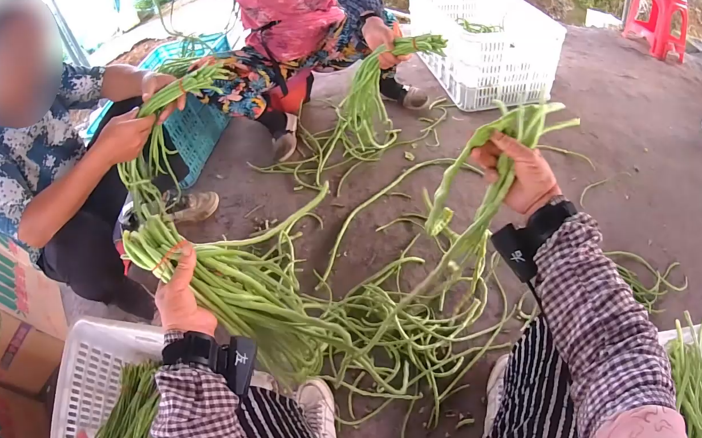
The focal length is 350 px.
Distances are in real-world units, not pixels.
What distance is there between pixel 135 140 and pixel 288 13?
64.4 cm

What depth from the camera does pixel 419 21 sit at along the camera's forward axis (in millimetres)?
1276

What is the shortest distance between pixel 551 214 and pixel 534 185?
4.3 cm

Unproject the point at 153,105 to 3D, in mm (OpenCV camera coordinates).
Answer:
(-385, -229, 582)

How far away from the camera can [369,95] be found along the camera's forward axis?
84.2 cm

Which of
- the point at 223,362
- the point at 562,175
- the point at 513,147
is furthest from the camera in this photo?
the point at 562,175

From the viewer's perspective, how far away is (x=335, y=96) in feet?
4.25

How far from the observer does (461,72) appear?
3.441 ft

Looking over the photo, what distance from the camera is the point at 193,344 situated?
0.38 meters

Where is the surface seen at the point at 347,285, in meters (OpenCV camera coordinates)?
(-0.010, 0.161, 0.834)

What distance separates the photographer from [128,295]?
29.84 inches

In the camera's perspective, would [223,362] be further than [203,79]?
No

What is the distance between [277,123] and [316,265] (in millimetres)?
518

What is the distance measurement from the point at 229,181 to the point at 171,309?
0.85 meters

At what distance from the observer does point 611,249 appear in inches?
28.34

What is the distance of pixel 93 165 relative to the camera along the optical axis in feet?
1.71

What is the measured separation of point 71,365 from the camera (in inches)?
20.40

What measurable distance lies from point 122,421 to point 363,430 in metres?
0.53

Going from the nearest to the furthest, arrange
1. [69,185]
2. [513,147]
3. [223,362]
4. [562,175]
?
[223,362]
[513,147]
[69,185]
[562,175]

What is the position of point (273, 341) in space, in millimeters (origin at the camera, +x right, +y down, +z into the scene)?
(-103, 161, 437)

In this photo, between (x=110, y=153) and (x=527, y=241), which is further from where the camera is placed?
(x=110, y=153)

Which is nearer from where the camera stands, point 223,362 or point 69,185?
point 223,362

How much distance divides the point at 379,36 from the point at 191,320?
662mm
